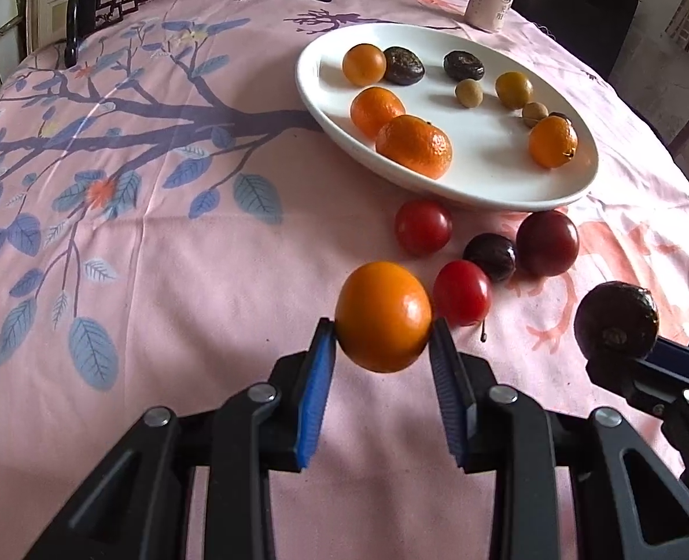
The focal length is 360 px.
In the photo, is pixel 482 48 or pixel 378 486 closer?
pixel 378 486

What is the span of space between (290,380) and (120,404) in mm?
104

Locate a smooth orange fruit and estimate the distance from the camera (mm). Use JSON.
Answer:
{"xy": [383, 316], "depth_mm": 111}

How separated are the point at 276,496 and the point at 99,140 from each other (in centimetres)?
26.8

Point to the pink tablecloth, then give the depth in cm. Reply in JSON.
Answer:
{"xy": [161, 274], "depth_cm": 16.9}

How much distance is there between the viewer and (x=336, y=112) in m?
0.24

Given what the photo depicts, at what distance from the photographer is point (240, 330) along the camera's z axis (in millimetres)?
162

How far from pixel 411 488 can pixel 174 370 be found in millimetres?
115

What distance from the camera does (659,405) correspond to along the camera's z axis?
87 millimetres

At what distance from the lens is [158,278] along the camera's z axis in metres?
0.17

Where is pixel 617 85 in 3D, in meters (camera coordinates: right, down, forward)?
(1.227, -0.846, 1.070)

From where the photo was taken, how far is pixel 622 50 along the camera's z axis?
0.95 metres

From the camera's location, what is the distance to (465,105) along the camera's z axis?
265 millimetres

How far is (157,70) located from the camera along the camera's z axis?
0.27 m

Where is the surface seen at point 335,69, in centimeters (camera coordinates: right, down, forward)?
(-1.1, -17.3, 25.9)

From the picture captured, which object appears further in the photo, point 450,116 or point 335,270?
point 450,116

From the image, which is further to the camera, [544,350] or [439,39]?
[439,39]

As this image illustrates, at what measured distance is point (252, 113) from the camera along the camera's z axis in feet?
0.78
